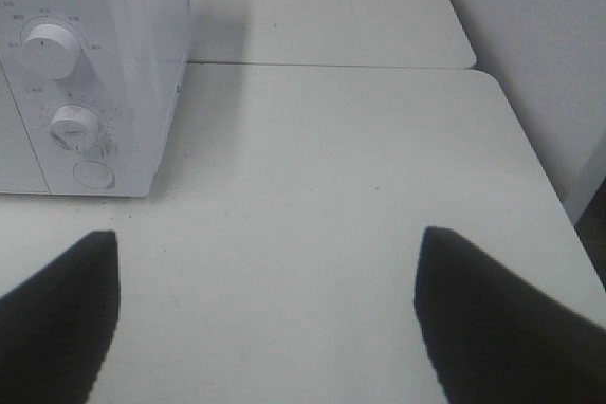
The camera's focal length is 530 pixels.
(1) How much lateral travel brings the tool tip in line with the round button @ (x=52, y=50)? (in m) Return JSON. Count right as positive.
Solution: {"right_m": -0.145}
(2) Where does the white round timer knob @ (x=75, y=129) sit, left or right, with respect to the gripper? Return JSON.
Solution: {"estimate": "left"}
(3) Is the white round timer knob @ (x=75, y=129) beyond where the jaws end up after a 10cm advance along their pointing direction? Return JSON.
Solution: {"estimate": true}
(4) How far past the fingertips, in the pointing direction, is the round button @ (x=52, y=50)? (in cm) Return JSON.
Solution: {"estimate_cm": 27.0}
